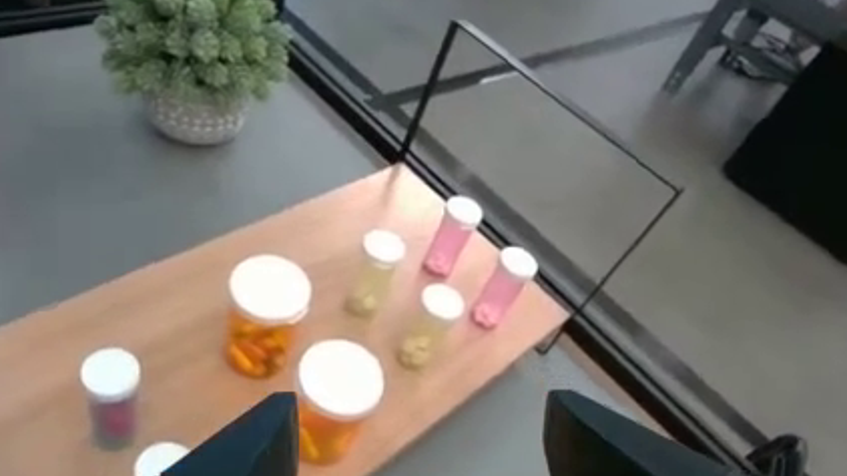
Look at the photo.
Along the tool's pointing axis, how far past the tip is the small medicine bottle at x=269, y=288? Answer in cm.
24.7 cm.
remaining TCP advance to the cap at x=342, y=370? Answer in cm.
21.6 cm.
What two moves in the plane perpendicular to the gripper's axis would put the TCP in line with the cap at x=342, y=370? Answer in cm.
2.9 cm left and 8.9 cm down.
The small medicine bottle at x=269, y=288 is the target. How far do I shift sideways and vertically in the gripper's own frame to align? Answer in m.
0.070 m left and 0.054 m down.
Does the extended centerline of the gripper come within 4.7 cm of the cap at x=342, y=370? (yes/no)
No.
